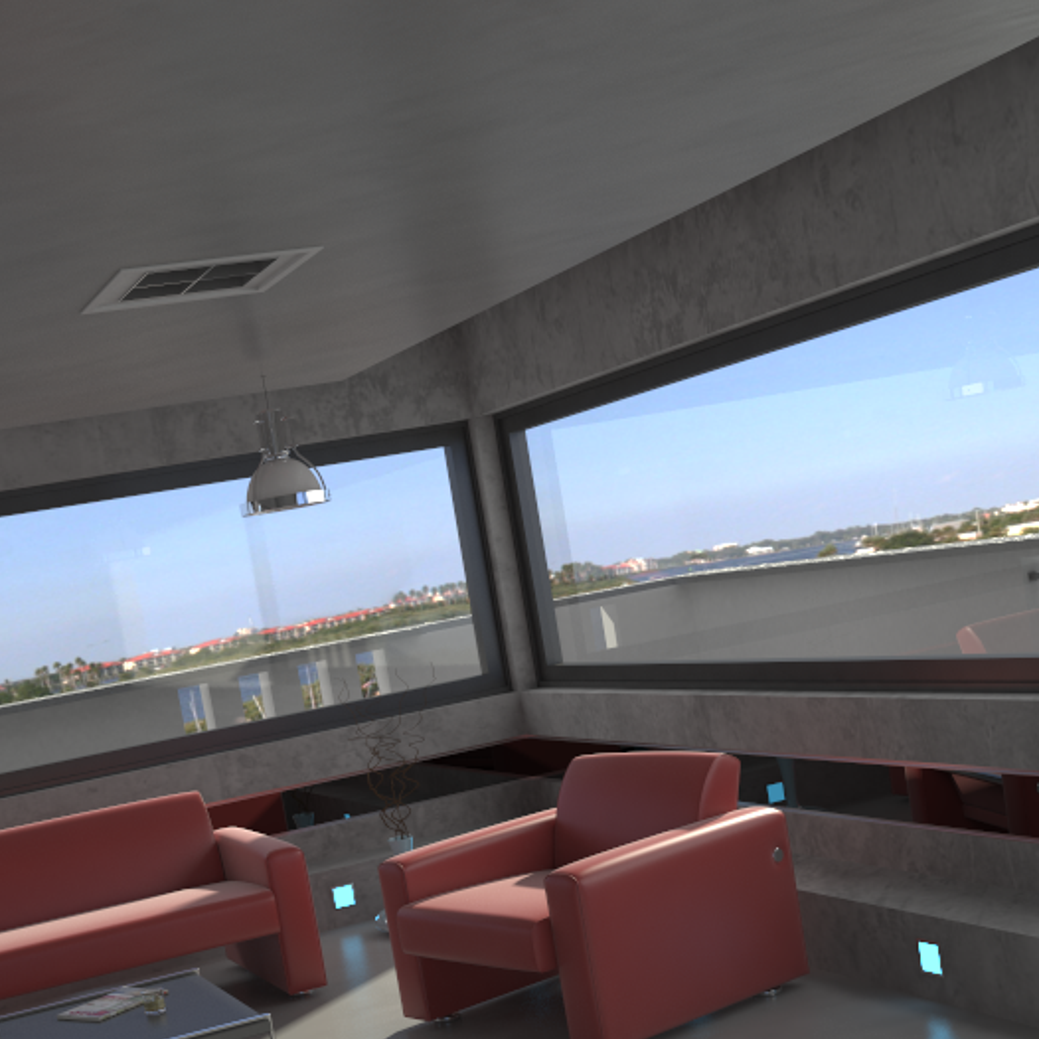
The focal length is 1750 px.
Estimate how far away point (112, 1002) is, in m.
6.140
